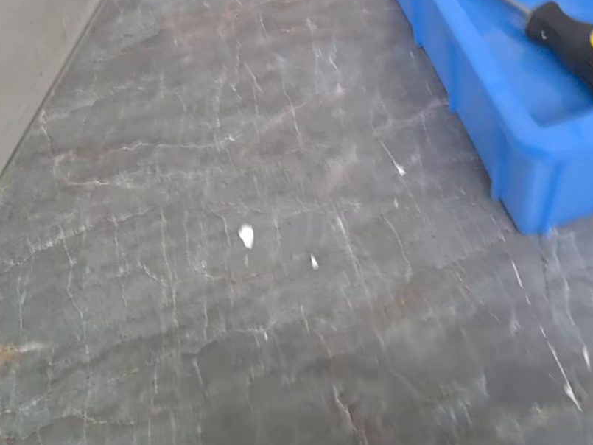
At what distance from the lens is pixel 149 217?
0.244 metres

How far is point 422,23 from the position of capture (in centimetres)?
23.4

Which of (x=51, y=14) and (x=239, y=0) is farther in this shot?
(x=51, y=14)

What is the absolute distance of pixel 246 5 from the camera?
0.318m

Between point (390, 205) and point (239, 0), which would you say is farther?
point (239, 0)

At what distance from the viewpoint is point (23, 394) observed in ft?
0.696

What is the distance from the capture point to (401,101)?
0.774 feet

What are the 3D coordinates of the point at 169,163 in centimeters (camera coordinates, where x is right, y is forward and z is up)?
(-6.3, 26.0, 2.8)

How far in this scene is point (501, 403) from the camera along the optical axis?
154 mm

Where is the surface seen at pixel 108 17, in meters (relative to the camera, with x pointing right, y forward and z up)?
(-0.129, 0.360, 0.134)

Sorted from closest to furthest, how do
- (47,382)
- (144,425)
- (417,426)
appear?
(417,426), (144,425), (47,382)

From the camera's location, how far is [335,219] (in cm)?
21.1

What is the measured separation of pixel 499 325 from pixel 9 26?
389 mm

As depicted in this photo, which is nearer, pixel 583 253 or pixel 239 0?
pixel 583 253

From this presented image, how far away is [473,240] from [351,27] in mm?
146

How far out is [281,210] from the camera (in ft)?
0.730

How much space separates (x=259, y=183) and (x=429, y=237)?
85mm

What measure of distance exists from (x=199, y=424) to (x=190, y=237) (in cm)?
7.8

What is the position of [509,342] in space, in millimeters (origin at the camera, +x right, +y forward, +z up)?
(73, 163, -38)

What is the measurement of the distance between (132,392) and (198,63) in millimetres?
180

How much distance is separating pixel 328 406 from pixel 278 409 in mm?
18

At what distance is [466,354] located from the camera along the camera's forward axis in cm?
16.6

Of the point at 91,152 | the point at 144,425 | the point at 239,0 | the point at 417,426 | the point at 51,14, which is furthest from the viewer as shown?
the point at 51,14
